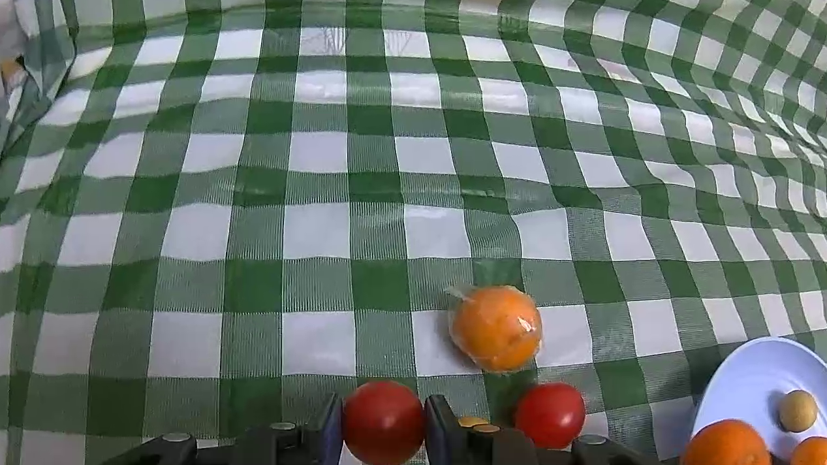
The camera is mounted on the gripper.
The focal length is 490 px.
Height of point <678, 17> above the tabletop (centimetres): 6.6
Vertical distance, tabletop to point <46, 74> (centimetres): 1.5
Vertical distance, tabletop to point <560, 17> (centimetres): 3.0
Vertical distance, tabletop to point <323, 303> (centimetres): 0.0
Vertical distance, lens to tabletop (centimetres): 19.8
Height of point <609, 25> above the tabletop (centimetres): 3.4
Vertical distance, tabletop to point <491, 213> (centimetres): 0.0
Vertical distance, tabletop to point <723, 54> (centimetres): 4.8
